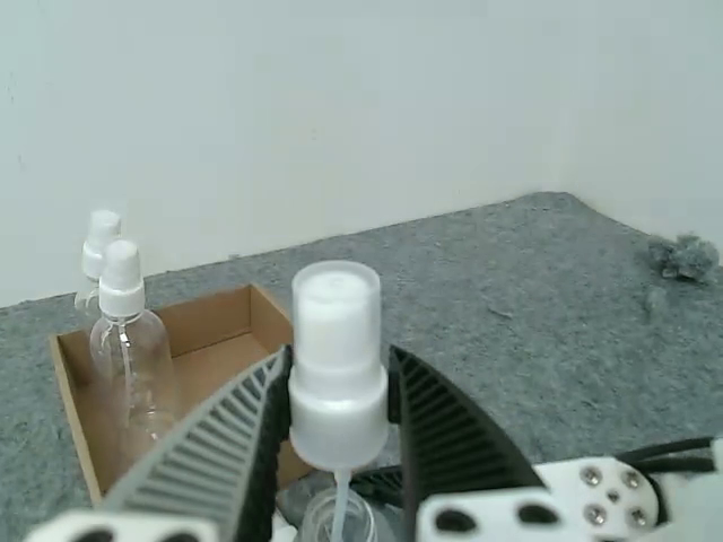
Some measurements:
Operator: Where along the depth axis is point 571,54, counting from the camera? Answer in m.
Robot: approx. 0.762 m
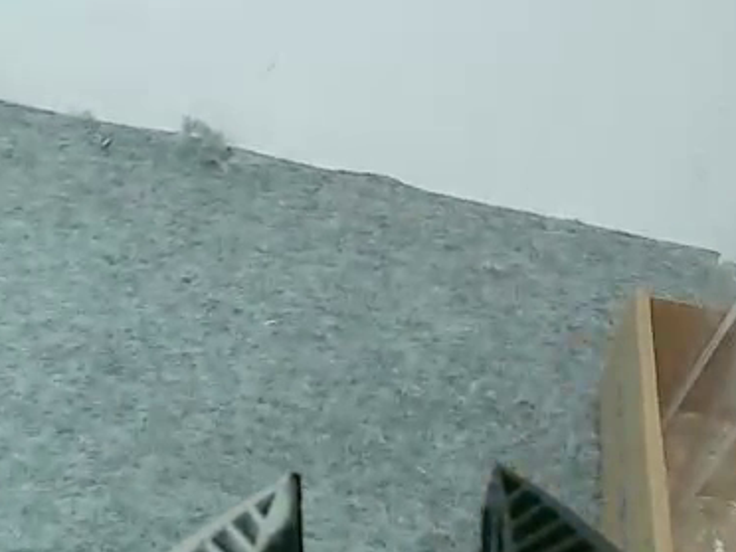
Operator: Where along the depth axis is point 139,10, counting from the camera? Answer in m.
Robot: approx. 0.492 m
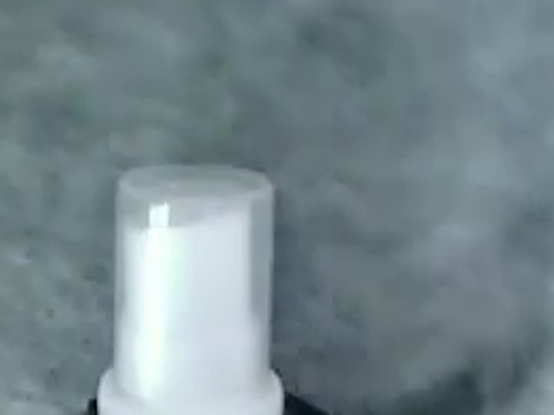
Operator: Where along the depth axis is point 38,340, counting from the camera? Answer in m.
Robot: approx. 0.123 m
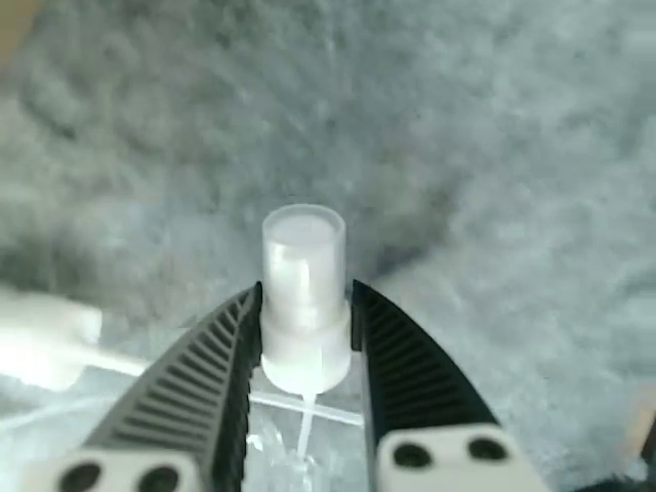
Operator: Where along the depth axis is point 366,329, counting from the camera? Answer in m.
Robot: approx. 0.113 m
